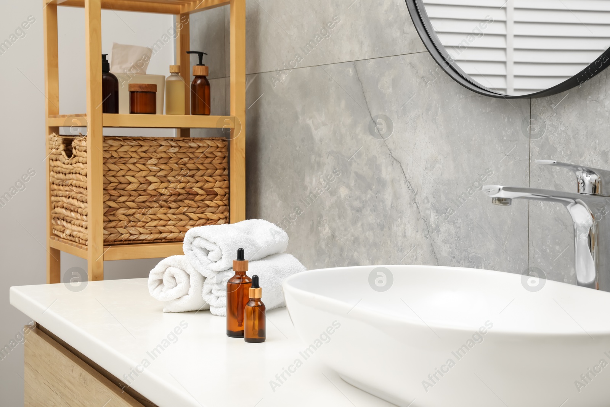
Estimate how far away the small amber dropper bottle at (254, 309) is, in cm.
96.2
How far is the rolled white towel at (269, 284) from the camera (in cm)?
112.7
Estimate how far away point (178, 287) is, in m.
1.132
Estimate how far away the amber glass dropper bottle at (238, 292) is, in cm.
101.0
